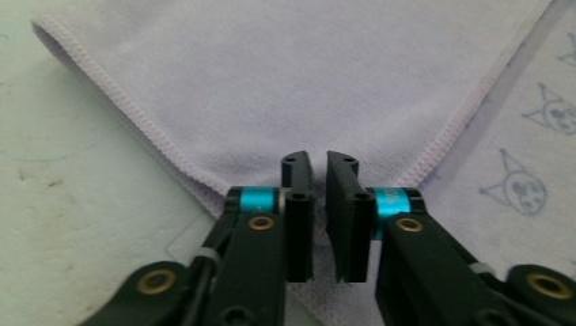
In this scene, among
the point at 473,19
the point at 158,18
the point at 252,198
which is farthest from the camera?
the point at 473,19

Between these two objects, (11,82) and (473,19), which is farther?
(473,19)

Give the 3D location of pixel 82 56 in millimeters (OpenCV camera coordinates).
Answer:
(-85, -44, 121)

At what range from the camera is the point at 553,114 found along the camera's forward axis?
0.475ft

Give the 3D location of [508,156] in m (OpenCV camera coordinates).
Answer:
(0.100, -0.003, 0.132)

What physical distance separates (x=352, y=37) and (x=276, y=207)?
0.122 m

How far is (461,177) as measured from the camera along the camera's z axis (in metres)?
0.126

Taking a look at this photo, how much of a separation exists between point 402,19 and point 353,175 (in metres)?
0.131

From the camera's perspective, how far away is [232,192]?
83 millimetres

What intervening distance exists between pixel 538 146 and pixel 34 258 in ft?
0.697

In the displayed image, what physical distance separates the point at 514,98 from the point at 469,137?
3.9 cm

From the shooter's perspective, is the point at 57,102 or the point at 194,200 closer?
the point at 194,200

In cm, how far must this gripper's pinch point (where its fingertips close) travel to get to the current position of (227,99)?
5.2

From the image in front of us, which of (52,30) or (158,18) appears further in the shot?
(158,18)

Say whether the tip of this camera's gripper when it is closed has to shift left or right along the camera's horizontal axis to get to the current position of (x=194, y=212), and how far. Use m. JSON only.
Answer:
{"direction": "left", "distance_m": 0.044}

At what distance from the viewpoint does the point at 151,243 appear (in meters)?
0.108

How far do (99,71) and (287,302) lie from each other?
0.376 ft

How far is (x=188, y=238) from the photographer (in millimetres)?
110

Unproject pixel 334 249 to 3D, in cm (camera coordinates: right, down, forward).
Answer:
(1.4, 2.6, 8.7)

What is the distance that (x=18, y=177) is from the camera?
0.386 ft

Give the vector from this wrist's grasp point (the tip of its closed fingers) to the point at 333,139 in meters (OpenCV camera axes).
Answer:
(0.009, -0.017, 0.007)

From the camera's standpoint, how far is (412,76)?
0.148 metres

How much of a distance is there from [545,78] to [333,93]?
0.388ft

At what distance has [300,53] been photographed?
15.4cm

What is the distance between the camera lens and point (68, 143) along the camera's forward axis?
0.126 meters

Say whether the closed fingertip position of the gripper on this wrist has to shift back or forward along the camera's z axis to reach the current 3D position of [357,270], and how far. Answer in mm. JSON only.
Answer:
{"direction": "back", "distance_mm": 33}

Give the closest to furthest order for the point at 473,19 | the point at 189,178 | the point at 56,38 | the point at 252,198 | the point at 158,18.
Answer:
the point at 252,198
the point at 189,178
the point at 56,38
the point at 158,18
the point at 473,19
